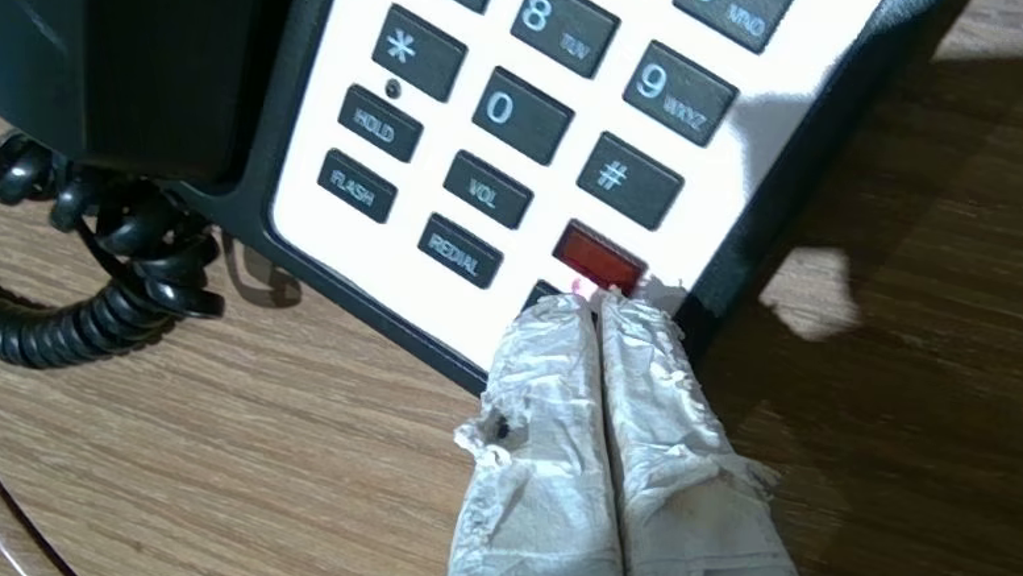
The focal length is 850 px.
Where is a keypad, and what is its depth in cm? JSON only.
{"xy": [565, 25], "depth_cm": 11.7}
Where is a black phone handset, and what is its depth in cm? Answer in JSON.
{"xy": [69, 56], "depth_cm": 11.9}
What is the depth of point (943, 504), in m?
0.160
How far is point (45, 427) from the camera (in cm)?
22.7
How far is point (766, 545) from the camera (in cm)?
8.8
